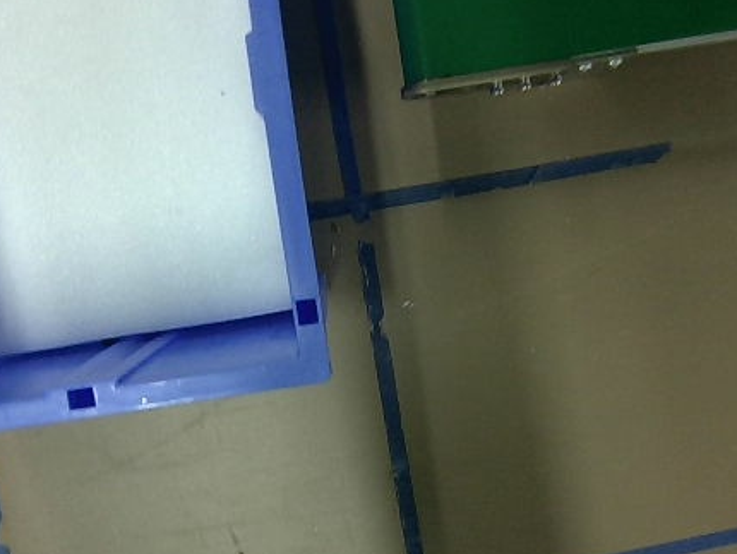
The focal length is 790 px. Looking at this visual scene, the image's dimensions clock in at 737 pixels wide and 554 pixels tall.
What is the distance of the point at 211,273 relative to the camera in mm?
421

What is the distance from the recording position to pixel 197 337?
40.9 centimetres

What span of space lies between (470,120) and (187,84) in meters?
0.154

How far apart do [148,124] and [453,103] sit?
0.164 metres

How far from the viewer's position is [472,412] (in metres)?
0.461

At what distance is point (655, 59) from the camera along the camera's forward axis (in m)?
0.448

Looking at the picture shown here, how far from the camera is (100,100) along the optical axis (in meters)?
0.416

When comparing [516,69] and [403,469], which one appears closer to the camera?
[516,69]

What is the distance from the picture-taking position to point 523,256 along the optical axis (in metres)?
0.455

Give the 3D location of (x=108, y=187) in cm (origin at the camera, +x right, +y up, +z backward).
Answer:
(-13.5, 4.6, -41.8)

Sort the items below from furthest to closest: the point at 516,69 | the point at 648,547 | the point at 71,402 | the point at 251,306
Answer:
1. the point at 648,547
2. the point at 251,306
3. the point at 516,69
4. the point at 71,402

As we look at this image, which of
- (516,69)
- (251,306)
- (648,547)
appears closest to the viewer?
(516,69)

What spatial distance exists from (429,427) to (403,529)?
6.4cm

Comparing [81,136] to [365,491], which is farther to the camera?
[365,491]

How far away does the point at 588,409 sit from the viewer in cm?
46.4

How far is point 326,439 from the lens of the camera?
459mm

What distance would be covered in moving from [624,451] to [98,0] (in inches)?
15.09

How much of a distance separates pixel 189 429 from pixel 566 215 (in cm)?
24.9

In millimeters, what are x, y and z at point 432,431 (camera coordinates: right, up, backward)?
(38, -91, -461)

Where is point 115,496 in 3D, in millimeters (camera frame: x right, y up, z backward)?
(-147, -128, -457)

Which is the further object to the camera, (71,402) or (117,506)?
(117,506)

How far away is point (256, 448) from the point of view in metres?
0.457

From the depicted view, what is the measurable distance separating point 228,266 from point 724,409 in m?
0.301
